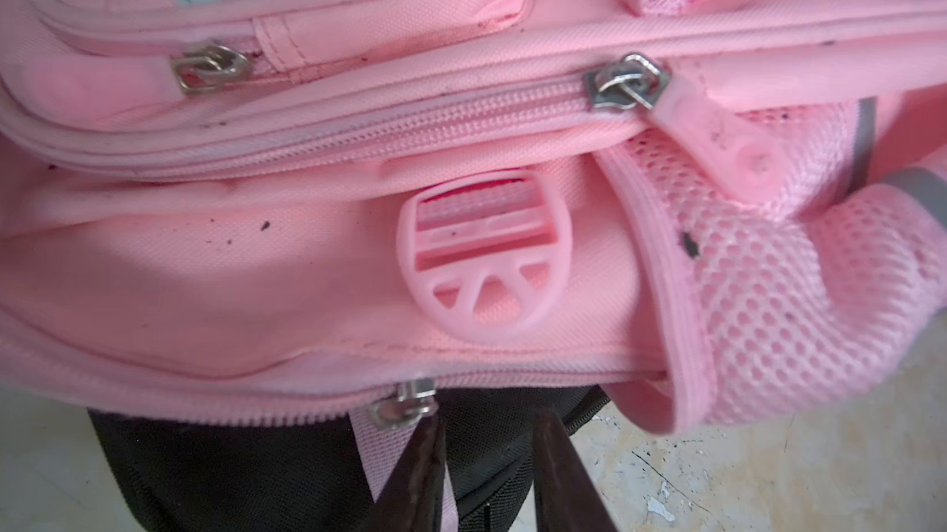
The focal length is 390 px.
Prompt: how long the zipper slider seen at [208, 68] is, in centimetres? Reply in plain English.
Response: close to 1.7 cm

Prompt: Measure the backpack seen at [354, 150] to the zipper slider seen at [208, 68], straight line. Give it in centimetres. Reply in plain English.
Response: My estimate is 3.8 cm.

